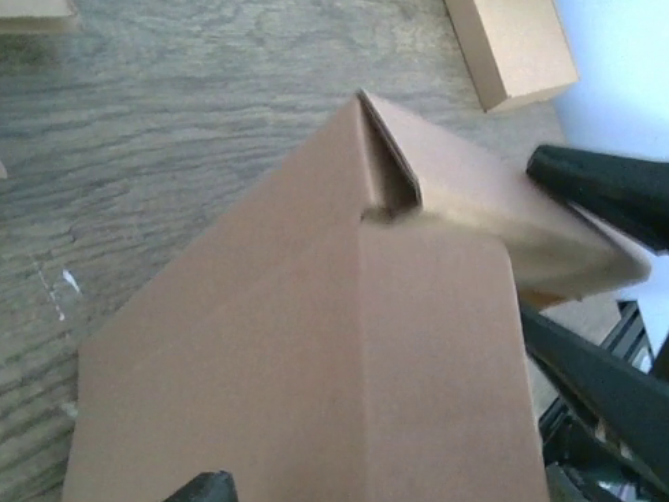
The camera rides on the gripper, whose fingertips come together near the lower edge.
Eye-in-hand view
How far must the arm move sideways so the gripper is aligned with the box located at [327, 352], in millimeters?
11 mm left

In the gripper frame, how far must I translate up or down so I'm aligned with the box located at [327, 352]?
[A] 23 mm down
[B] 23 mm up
B

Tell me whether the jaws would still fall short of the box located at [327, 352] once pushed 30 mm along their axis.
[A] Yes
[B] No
B

